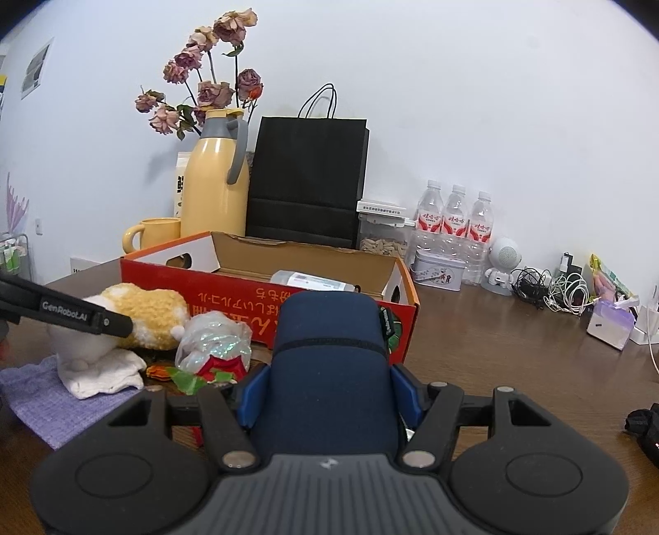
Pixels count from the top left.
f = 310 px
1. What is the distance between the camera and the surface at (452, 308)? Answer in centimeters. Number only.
49.8
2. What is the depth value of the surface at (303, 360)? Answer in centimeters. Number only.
13.4
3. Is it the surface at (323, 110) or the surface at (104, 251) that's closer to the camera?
surface at (323, 110)
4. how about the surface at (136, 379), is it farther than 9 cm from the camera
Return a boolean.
True
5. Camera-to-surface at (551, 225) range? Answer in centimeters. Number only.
63.2
